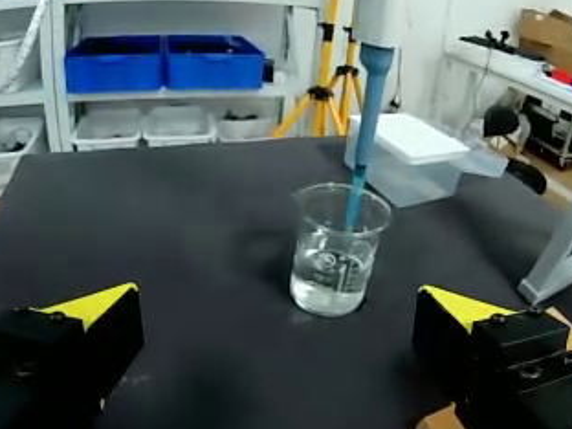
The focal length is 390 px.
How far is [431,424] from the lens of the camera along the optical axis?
19.3 centimetres

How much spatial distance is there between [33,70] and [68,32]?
25.5 cm

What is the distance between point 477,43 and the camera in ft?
6.32

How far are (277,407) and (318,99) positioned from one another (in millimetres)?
1548

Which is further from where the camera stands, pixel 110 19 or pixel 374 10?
pixel 110 19

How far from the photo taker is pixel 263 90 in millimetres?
1638

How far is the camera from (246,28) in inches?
77.98

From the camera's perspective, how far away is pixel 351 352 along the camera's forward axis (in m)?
0.26

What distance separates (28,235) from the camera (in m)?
0.31

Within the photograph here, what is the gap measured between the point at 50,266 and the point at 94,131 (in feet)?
5.14

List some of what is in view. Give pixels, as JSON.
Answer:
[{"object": "beaker", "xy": [336, 253]}]

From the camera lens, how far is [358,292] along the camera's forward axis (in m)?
0.28

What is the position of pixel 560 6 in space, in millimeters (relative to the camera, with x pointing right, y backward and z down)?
(2700, -2639, -1877)

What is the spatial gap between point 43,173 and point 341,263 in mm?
376

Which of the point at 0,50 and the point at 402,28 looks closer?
the point at 402,28

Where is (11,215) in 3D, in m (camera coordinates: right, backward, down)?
(-0.284, -0.330, 0.012)

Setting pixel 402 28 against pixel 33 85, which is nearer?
pixel 402 28

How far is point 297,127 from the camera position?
1.93 meters
